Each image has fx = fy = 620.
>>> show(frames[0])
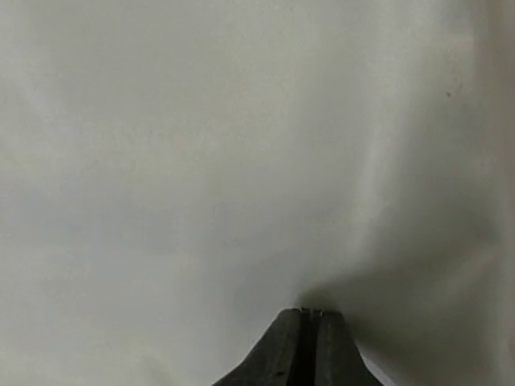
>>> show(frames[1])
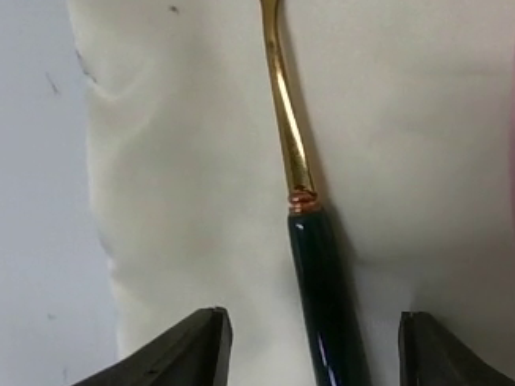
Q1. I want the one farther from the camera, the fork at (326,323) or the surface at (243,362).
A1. the surface at (243,362)

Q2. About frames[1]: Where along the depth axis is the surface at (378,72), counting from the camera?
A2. about 13.3 cm

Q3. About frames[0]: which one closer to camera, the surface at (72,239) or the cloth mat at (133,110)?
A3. the cloth mat at (133,110)

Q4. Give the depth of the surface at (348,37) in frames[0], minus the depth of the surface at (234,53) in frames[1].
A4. -4.1 cm

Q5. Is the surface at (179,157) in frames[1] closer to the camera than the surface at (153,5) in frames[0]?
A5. no

